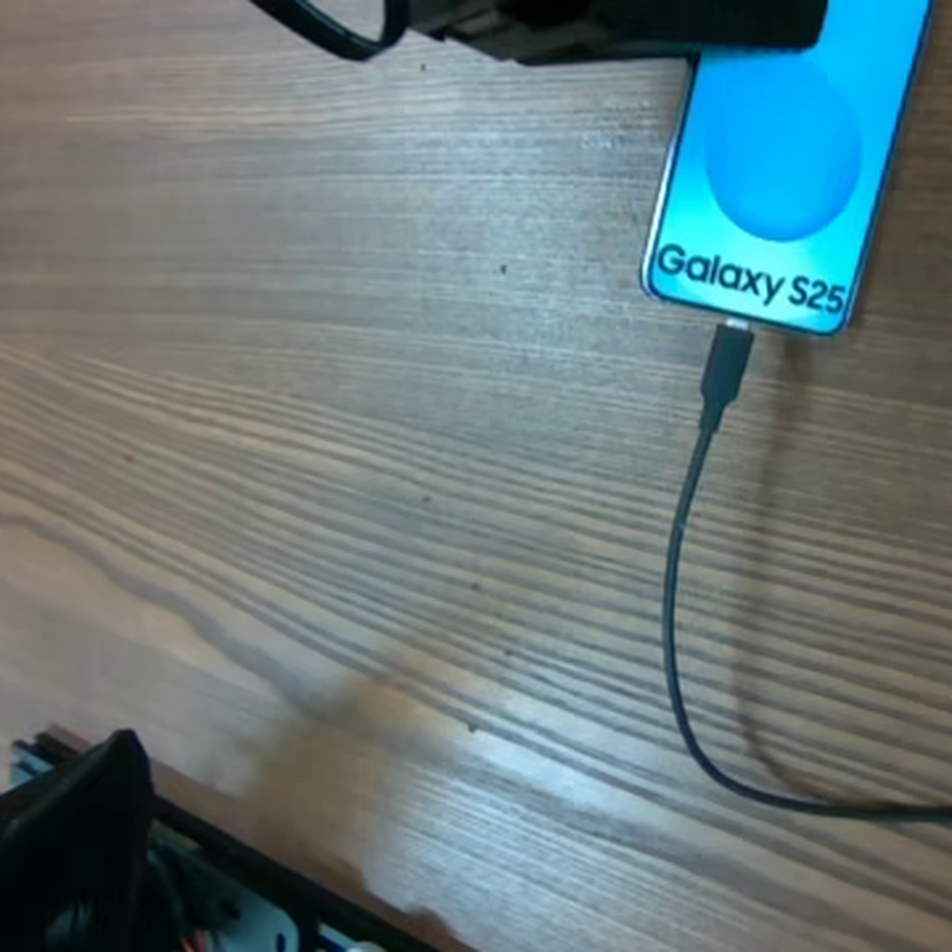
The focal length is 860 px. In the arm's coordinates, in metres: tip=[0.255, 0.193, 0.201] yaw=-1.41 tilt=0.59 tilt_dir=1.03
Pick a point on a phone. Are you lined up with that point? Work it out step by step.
Phone: at (794, 115)
Where the gripper would land: (863, 545)
Offset right in the image ≈ -0.020 m
Offset up in the image ≈ 0.135 m
Image right, in the arm's axes = (cos(yaw), sin(yaw)) = (cos(-1.41), sin(-1.41)) = (0.160, -0.987)
Image up, in the arm's axes = (-sin(yaw), cos(yaw)) = (0.987, 0.160)
Move = offset right × image right + offset up × image up = -0.020 × (0.160, -0.987) + 0.135 × (0.987, 0.160) = (0.130, 0.041) m
Target = tip + move = (0.255, 0.193) + (0.130, 0.041) = (0.385, 0.234) m
Distance to move = √(0.130² + 0.041²) = 0.136 m
Lined up (within 0.02 m)? 0.136 ≥ 0.02, so no
